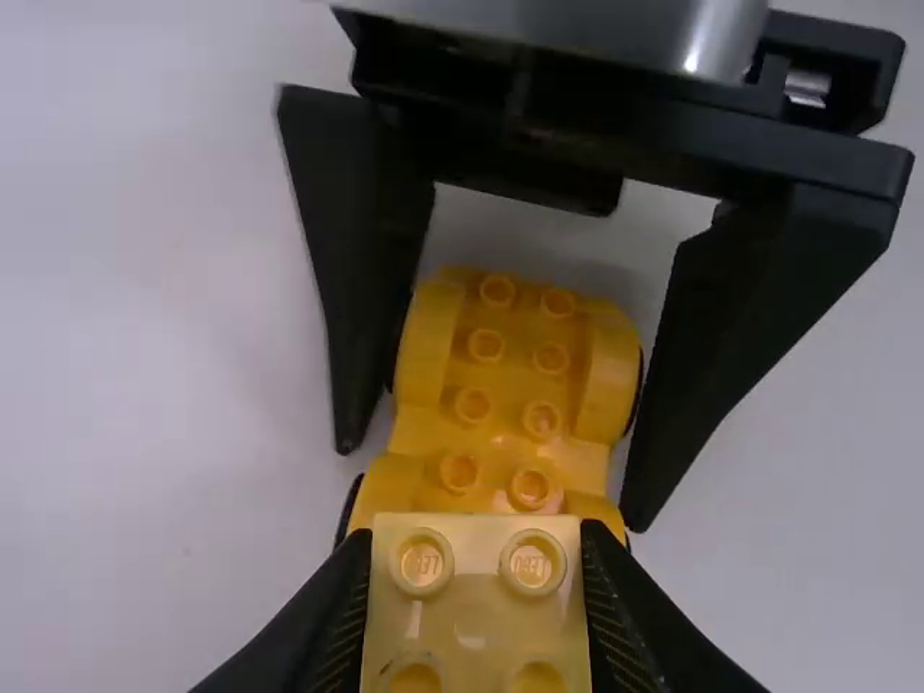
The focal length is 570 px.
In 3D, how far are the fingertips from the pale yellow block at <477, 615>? 0.6in
